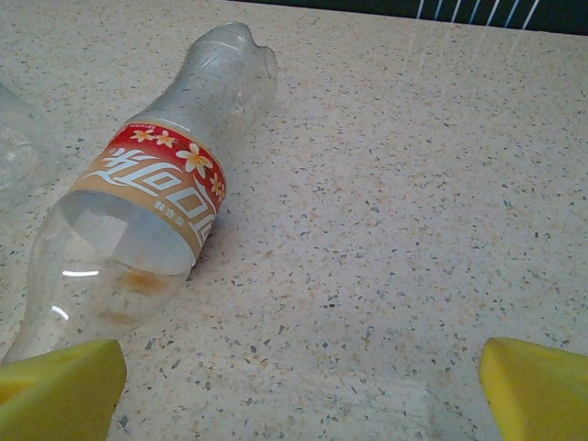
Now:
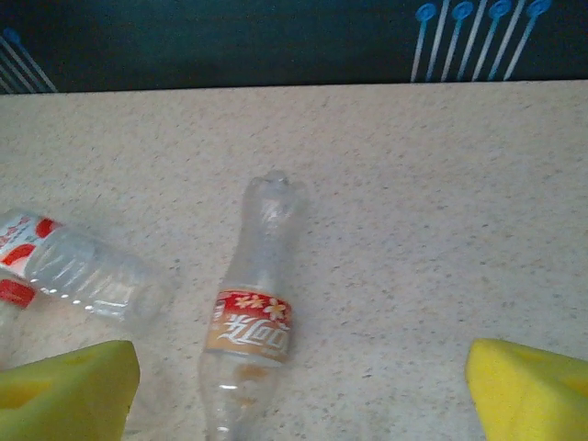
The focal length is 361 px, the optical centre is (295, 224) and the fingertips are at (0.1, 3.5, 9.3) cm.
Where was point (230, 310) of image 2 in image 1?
[118, 144]
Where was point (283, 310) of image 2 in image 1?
[208, 168]
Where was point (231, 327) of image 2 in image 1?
[111, 163]
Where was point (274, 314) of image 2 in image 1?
[191, 165]
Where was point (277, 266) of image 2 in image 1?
[216, 122]
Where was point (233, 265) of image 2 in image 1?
[149, 107]
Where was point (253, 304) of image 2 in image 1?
[159, 140]
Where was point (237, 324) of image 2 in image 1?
[123, 160]
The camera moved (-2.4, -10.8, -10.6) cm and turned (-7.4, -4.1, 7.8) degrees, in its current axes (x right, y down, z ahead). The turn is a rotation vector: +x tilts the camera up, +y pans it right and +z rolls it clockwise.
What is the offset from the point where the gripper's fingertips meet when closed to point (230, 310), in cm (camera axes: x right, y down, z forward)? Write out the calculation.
Match in image 1: (118, 144)
Lens distortion: small
With the camera's turn undone = (118, 144) rotated by (7.4, 4.1, -7.8) degrees = (132, 121)
Disparity in y = 121 − 310 = -189 px
Pixels from centre = 121 − 224 = -103 px
Depth = (focal length × move down − pixels from centre × move ahead) / disparity = (361 × (-10.8) − (-103) × (-10.6)) / (-189) = (-3898.8 − 1091.8) / (-189) = -4990.6 / (-189) = 26.4 cm
Right of the camera = (x − centre x) × depth / focal length = (230 − 295) × 26.4 / 361 = -4.8 cm
Down from the camera = (y − centre y) × depth / focal length = (310 − 224) × 26.4 / 361 = 6.3 cm
Offset = (right, down, depth) − fingertips = (-4.8, 6.3, 26.4) − (0.1, 3.5, 9.3) = (-4.9, 2.8, 17.1) cm
If I closed now, would that point be between the fingertips? no
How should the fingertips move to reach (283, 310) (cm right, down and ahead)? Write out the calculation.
Match in image 1: (208, 168)
Lens distortion: small
With the camera's turn undone = (208, 168) rotated by (7.4, 4.1, -7.8) degrees = (223, 131)
Disparity in y = 131 − 310 = -179 px
Pixels from centre = 131 − 224 = -93 px
Depth = (focal length × move down − pixels from centre × move ahead) / disparity = (361 × (-10.8) − (-93) × (-10.6)) / (-179) = (-3898.8 − 985.8) / (-179) = -4884.6 / (-179) = 27.3 cm
Right of the camera = (x − centre x) × depth / focal length = (283 − 295) × 27.3 / 361 = -0.9 cm
Down from the camera = (y − centre y) × depth / focal length = (310 − 224) × 27.3 / 361 = 6.5 cm
Offset = (right, down, depth) − fingertips = (-0.9, 6.5, 27.3) − (0.1, 3.5, 9.3) = (-1.0, 3.0, 18.0) cm
If I closed now, would that point be between the fingertips? no
